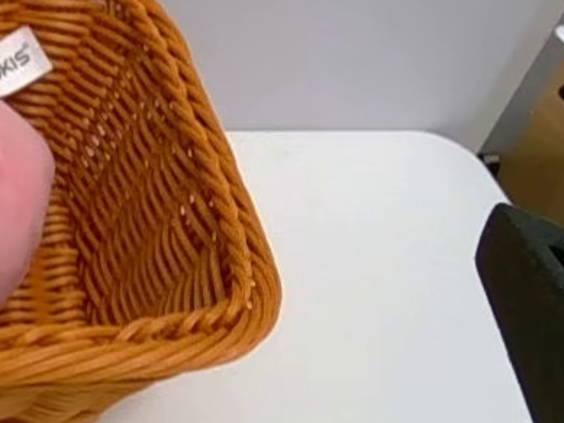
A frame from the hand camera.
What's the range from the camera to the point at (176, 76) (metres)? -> ~0.339m
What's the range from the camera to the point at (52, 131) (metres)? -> ~0.387m
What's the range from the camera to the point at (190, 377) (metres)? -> ~0.365m
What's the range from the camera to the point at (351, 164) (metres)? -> ~0.496m
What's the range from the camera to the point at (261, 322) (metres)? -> ~0.267m
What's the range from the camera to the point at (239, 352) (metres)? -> ~0.260m
